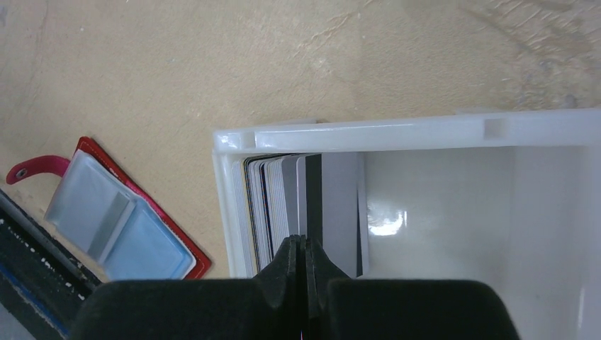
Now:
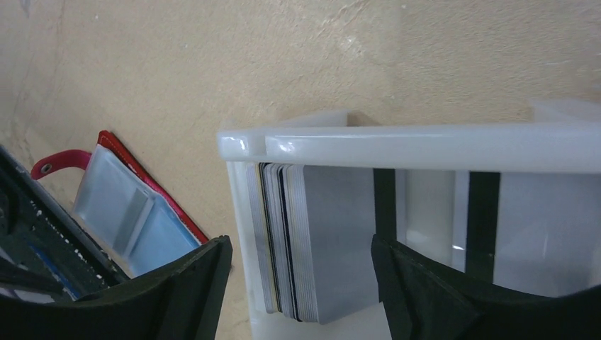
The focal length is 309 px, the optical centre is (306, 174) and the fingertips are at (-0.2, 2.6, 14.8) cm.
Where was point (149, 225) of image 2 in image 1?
[130, 227]
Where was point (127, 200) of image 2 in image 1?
[107, 203]
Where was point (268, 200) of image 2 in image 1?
[252, 193]
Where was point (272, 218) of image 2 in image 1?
[255, 208]
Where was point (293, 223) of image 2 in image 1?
[273, 212]
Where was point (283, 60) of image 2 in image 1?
[263, 76]
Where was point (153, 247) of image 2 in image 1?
[132, 249]
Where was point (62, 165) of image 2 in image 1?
[37, 170]
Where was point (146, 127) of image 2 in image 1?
[129, 134]
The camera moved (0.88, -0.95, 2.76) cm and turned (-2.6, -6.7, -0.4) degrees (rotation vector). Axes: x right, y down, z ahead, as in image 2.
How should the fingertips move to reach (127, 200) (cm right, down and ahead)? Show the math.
Match in image 1: (107, 203)
Lens distortion: small
Without the rotation = (107, 203) rotated by (2.6, 6.7, 0.4) degrees = (155, 186)
Disparity in x = 155 - 127 = 28 px
Pixels from centre = 155 - 306 = -151 px
Depth = (focal length * move right - pixels from centre * move ahead) / disparity = (309 * 0.88 - (-151) * 2.76) / 28 = (271.92 - (-416.76)) / 28 = 688.68 / 28 = 24.6 cm
Right of the camera: about -14.4 cm
Down from the camera: about 2.1 cm
From the fingertips = (right, down, depth) - fingertips = (-14.4, 2.1, 24.6) - (-0.2, 2.6, 14.8) = (-14.2, -0.5, 9.8) cm
Between the fingers? no
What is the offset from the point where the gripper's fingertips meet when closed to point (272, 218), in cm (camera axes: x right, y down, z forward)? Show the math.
Match in image 1: (255, 208)
Lens distortion: small
Without the rotation = (255, 208) rotated by (2.6, 6.7, 0.4) degrees = (292, 193)
Disparity in y = 193 - 218 = -25 px
Pixels from centre = 193 - 174 = 19 px
Depth = (focal length * move down - pixels from centre * move ahead) / disparity = (309 * (-0.95) - 19 * 2.76) / (-25) = (-293.55 - 52.44) / (-25) = -345.99 / (-25) = 13.8 cm
Right of the camera = (x - centre x) * depth / focal length = (272 - 306) * 13.8 / 309 = -1.5 cm
Down from the camera = (y - centre y) * depth / focal length = (218 - 174) * 13.8 / 309 = 2.0 cm
From the fingertips = (right, down, depth) - fingertips = (-1.5, 2.0, 13.8) - (-0.2, 2.6, 14.8) = (-1.3, -0.6, -1.0) cm
Between the fingers? maybe
